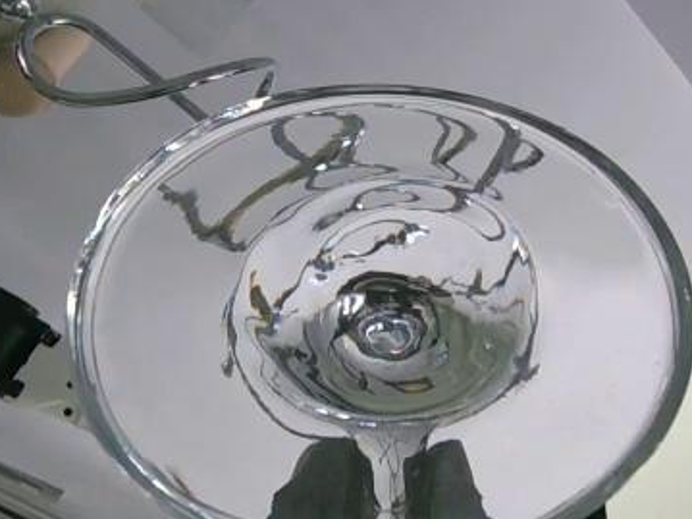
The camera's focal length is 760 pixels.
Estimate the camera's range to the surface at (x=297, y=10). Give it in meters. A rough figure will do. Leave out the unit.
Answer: 0.94
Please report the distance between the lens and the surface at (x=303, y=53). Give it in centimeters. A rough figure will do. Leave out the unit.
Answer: 95
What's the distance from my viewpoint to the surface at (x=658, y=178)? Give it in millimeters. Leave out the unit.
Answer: 1110
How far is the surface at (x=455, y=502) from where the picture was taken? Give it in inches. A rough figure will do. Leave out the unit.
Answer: 4
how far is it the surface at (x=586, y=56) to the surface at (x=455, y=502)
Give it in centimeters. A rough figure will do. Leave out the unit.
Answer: 105
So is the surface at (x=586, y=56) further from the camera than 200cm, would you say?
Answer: No.
